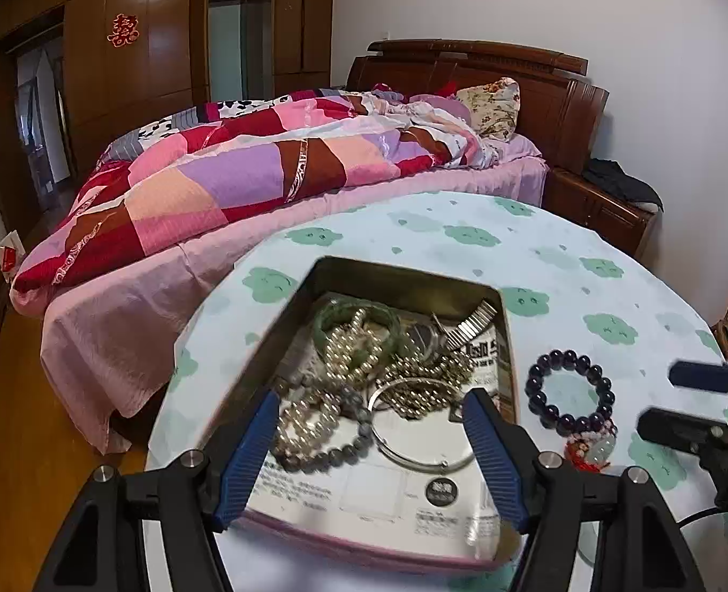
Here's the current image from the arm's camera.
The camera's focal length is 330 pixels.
As for the spot at pixel (x=579, y=168) and the spot at pixel (x=326, y=482), the farther away is the spot at pixel (x=579, y=168).
The z-distance from the camera to the spot at pixel (x=467, y=319) is 0.266 m.
From the lens, the spot at pixel (x=386, y=282) is about 0.264 m away.
By my estimate, the spot at pixel (x=601, y=471) is 0.157 m from the camera.
From the viewpoint of this photo, the spot at pixel (x=340, y=392) is 0.191 m away.
The scene depth at the spot at pixel (x=285, y=343) is 0.225 m.
